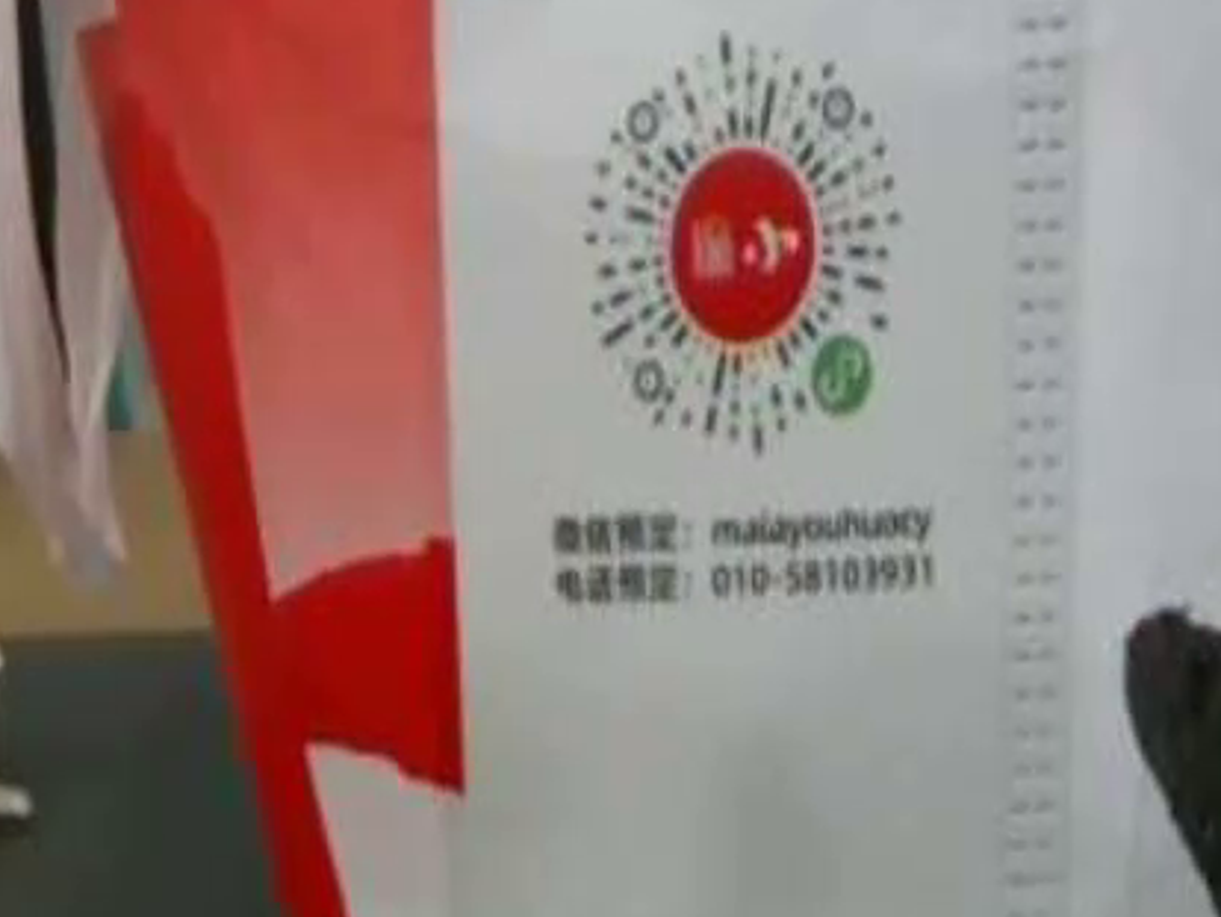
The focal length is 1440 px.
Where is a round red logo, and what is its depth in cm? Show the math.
Location: (747, 234)
Edges: (670, 246), (815, 246)
Size in pixels = 815 - 670 = 145 px
True size ≈ 2.1 cm
Depth = focal length × true size / size in pixels = 1440 × 2.1 / 145 = 20.9 cm
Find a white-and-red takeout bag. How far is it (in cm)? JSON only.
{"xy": [827, 145], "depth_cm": 21.0}
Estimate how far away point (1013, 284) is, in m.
0.210
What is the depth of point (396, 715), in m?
0.243
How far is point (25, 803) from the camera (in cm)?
53.5
